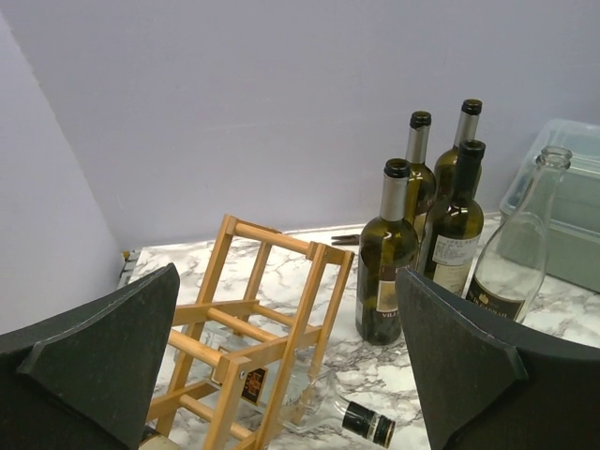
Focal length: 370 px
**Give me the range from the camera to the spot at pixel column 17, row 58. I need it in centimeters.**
It's roughly 53.6 cm from the lens.

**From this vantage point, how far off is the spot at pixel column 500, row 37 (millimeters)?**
Maybe 605 mm.

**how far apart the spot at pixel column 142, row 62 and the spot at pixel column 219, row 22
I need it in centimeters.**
Close to 14.1 cm.

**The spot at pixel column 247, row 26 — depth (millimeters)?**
The spot at pixel column 247, row 26 sits about 565 mm away.

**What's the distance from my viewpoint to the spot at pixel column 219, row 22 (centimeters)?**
That's 55.8 cm.

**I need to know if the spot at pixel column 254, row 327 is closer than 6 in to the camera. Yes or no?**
No.

